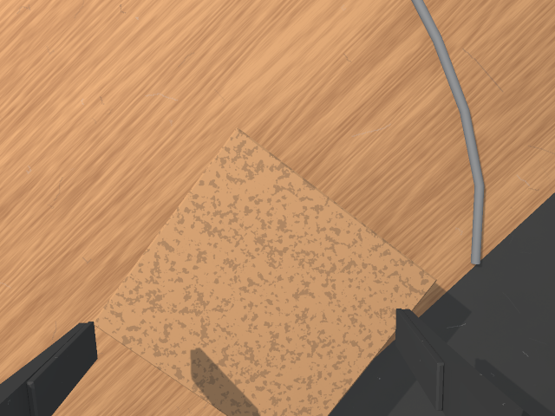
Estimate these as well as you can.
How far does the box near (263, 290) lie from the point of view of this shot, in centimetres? About 18.1 centimetres.
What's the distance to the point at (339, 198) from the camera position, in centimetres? About 23.5 centimetres.
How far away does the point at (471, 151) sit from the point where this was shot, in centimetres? About 22.8 centimetres.
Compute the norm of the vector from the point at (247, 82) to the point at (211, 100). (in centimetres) About 2.2 centimetres.
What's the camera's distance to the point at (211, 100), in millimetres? About 228 millimetres.
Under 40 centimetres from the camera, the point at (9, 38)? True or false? True.
